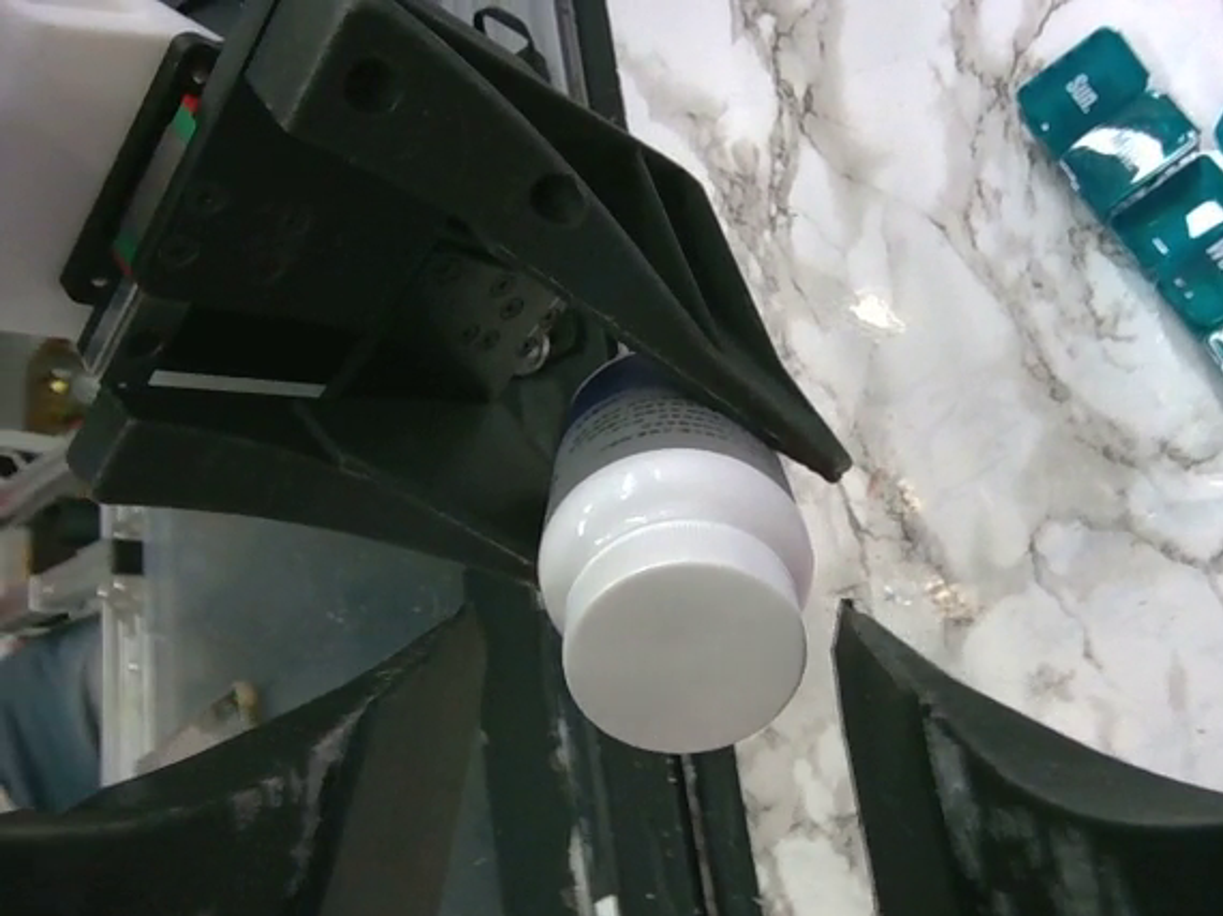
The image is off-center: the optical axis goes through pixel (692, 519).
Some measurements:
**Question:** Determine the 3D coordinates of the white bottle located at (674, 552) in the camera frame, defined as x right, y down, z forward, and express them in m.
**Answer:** -0.003, 0.005, 0.126

